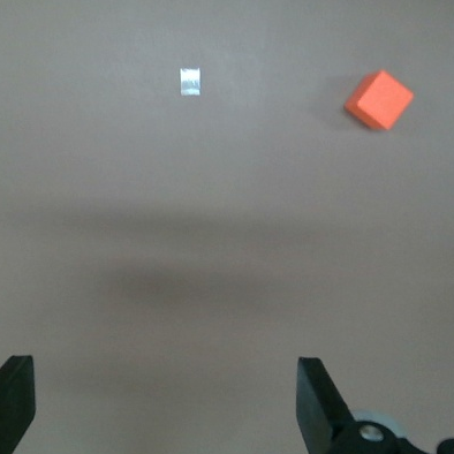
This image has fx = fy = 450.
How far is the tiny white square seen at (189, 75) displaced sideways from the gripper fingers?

0.003 meters to the right

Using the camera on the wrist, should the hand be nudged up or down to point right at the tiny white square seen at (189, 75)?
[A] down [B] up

B

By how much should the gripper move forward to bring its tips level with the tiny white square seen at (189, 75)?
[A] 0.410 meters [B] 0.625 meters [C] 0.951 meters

A

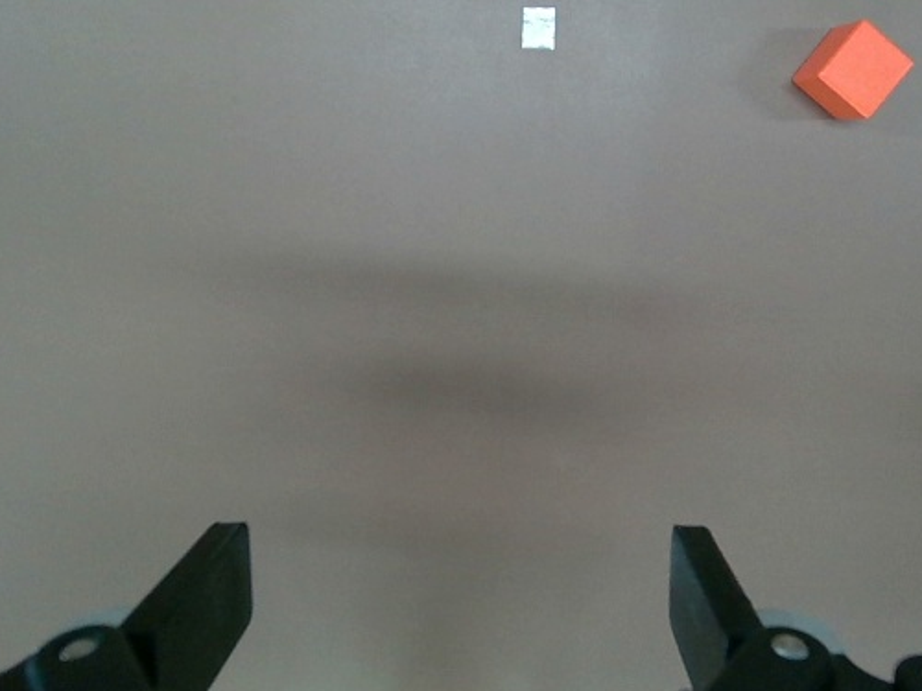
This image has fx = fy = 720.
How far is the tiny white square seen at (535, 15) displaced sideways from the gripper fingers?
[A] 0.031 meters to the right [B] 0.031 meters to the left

A

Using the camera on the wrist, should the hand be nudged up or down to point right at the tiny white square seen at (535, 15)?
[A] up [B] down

A

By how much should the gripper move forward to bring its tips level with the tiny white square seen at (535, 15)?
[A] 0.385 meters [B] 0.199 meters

A

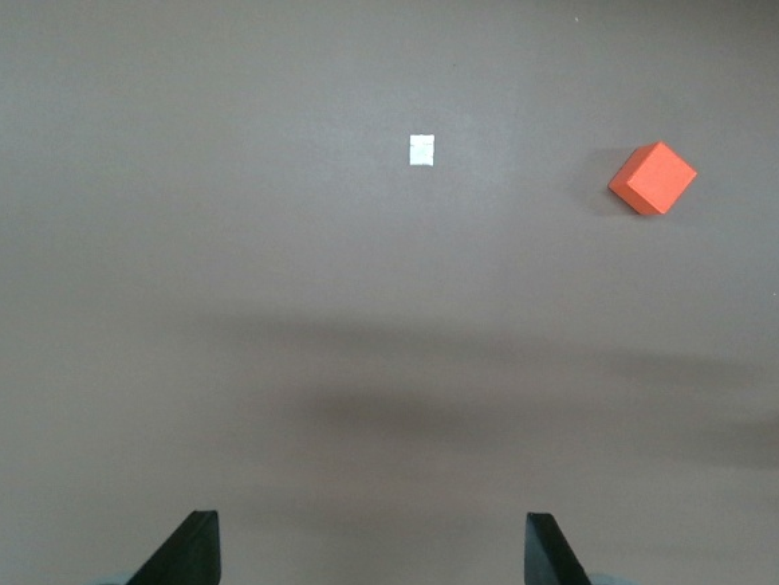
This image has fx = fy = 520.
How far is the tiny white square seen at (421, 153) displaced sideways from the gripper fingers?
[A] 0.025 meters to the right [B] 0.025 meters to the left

A

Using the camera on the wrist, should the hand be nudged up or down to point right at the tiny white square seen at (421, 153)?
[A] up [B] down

A

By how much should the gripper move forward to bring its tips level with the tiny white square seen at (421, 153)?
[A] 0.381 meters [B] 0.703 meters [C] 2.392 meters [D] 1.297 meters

A

